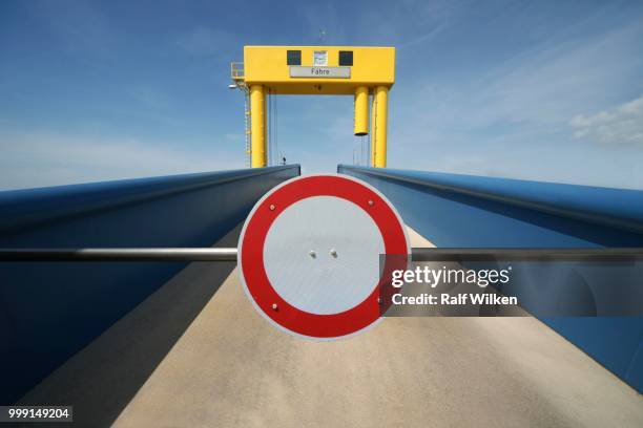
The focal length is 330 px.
1. Depth to the red and white sign located at (319, 255), please. In centimetres, please. Number only.
116.5
2. Depth to the white circle on sign located at (324, 255), please. In centimetres, please. Number only.
116.5
3. Depth to the point at (341, 207), please. In centimetres, please. Number only.
118.6
